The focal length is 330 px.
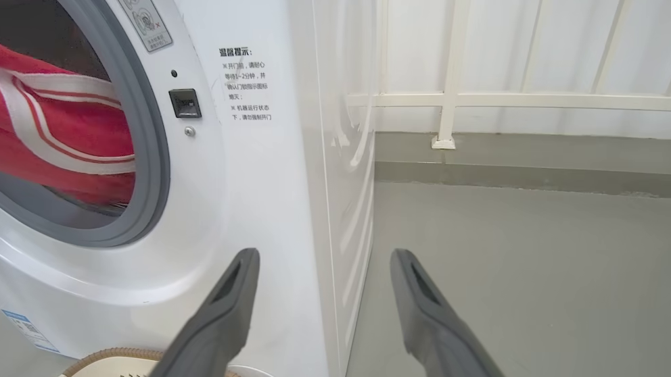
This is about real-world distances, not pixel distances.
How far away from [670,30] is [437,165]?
2.322 ft

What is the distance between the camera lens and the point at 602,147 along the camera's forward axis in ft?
3.714

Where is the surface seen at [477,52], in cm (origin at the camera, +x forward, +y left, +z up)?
(113.1, -44.5, 42.7)

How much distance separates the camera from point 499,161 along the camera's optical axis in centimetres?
107.9

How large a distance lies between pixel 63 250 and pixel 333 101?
1.324 feet

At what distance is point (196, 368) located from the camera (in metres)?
0.061

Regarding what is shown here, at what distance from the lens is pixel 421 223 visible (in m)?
0.939

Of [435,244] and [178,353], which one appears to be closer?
[178,353]

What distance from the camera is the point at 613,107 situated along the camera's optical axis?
1.060m

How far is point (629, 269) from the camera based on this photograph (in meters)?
0.742

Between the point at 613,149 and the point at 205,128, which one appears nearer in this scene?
the point at 205,128

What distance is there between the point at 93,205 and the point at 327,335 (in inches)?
13.88

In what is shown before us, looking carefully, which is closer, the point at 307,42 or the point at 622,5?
the point at 307,42

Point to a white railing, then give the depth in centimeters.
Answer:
(456,97), 115.1 centimeters

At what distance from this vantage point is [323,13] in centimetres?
26.1

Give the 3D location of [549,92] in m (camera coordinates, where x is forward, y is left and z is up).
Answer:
(1.122, -0.672, 0.301)

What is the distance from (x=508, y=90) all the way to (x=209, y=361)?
4.231 feet

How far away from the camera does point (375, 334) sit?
61.4 cm
